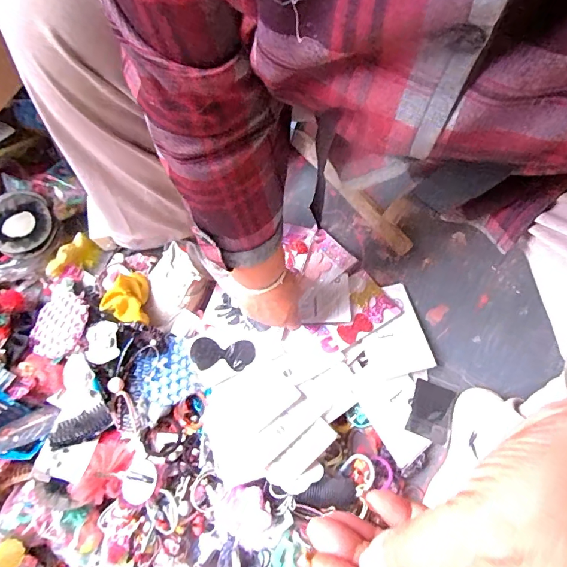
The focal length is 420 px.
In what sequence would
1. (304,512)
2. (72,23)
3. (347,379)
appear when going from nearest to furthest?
(72,23) → (304,512) → (347,379)

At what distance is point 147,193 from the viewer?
0.476 meters

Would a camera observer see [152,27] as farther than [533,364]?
No

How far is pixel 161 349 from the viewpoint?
62.0 cm

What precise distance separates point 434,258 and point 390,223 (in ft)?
0.329

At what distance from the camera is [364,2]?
6.06 inches

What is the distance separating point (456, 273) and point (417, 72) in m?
0.560

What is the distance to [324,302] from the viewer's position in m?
0.650

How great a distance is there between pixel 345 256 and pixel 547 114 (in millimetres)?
508

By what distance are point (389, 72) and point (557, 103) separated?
0.071 m

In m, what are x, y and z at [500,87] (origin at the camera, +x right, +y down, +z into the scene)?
(0.089, -0.080, 0.172)

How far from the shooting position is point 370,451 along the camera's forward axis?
0.614m

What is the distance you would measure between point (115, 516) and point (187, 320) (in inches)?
11.00

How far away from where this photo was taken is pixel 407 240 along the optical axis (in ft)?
2.260

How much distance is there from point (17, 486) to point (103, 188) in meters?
0.427

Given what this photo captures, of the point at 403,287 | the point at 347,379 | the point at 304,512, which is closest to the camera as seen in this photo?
the point at 304,512

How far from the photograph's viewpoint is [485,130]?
190 millimetres

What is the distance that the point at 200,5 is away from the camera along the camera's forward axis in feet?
0.702

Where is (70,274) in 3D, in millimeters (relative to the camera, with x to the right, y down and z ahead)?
(-350, -14, 698)

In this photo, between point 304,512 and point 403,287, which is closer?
point 304,512

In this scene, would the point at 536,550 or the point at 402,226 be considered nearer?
the point at 536,550

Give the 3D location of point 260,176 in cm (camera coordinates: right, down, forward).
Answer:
(-2.0, -9.2, 36.5)

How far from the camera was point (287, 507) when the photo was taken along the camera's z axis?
531 mm
